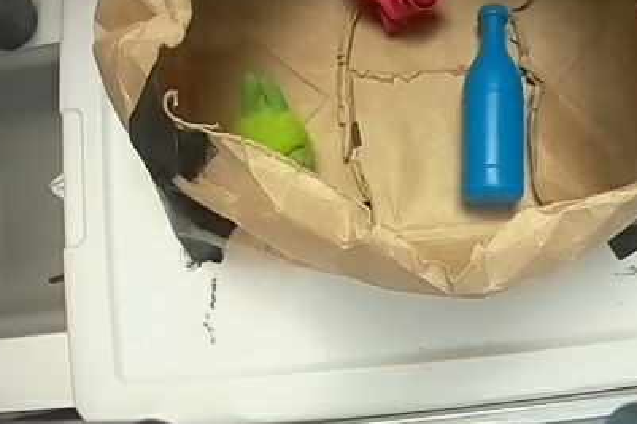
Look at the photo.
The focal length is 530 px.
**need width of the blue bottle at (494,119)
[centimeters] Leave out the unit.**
3.2

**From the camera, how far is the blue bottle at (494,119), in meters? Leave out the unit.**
0.271

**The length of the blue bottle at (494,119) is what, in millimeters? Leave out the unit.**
113

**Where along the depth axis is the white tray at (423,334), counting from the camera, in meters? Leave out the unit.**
0.290

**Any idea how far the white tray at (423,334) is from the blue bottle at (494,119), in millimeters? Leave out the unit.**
120

